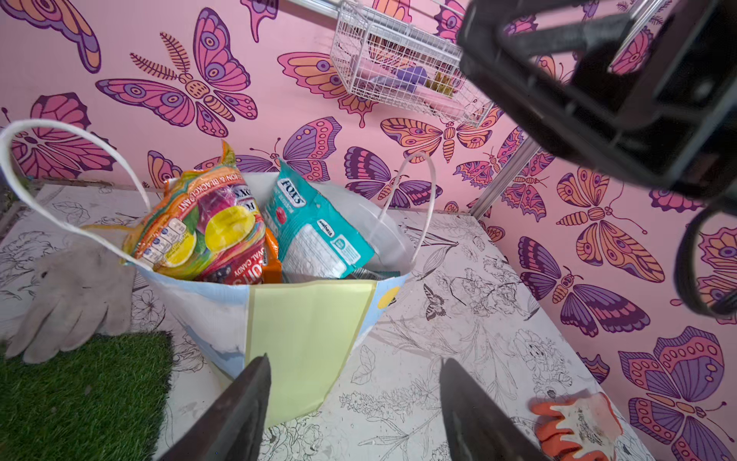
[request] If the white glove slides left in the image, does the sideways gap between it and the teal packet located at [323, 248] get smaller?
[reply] No
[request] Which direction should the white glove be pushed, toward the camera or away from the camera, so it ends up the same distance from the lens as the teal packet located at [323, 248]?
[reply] Toward the camera
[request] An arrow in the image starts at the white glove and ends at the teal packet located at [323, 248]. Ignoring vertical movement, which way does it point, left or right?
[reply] Right
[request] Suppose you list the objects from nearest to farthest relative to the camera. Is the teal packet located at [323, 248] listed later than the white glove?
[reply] No
